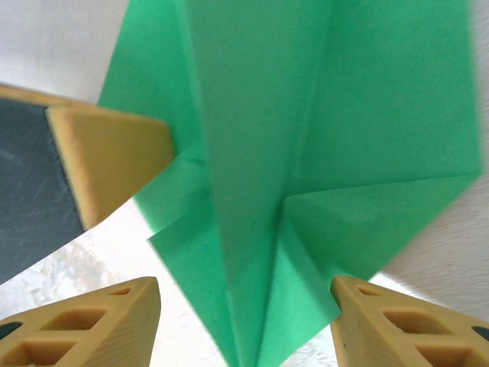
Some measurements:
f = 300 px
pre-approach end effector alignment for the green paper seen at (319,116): Right by 25mm / up by 46mm
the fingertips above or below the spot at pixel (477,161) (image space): Below
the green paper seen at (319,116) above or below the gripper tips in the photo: Above
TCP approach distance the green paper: 33mm
